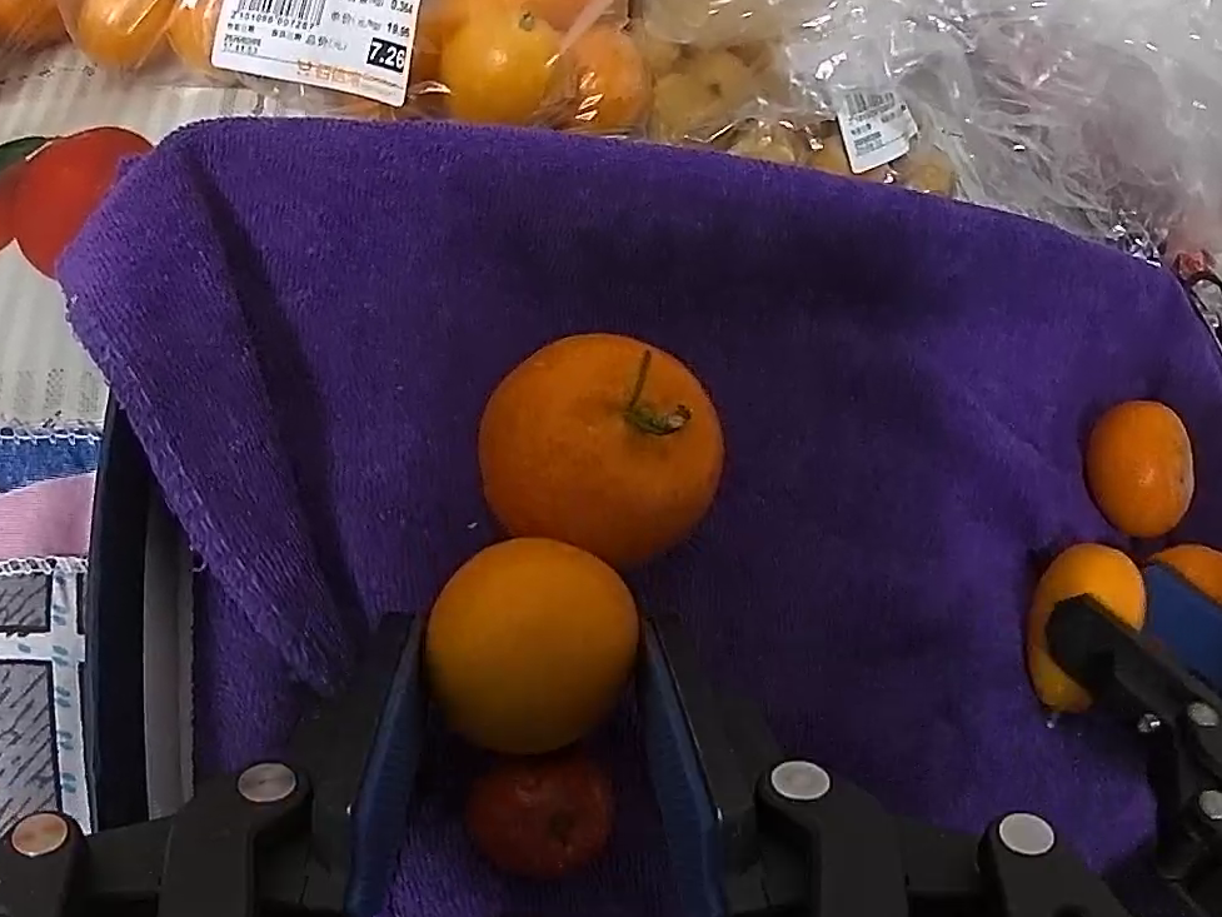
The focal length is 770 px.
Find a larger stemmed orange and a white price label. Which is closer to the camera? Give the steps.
Larger stemmed orange: at (602, 447), depth ≈ 12.1 cm
White price label: at (323, 21), depth ≈ 16.5 cm
Compare the depths: 12.1 < 16.5
Answer: larger stemmed orange
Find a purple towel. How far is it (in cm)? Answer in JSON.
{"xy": [858, 347], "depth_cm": 18.6}
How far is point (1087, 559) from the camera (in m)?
0.148
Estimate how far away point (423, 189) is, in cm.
14.5
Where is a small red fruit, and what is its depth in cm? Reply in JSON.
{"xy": [542, 812], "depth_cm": 11.2}
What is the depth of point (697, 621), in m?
0.148
